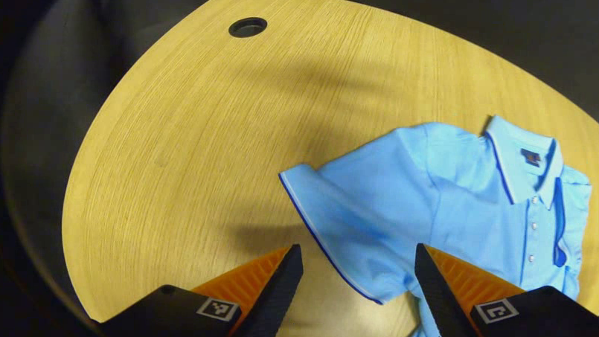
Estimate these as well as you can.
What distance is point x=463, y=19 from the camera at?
~25.2 centimeters
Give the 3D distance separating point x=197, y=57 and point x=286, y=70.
~14.2 centimeters
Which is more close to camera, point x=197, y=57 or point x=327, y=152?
point x=327, y=152
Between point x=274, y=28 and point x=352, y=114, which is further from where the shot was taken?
point x=274, y=28
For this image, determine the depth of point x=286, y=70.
~27.2 centimeters
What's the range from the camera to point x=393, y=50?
~28.3 centimeters
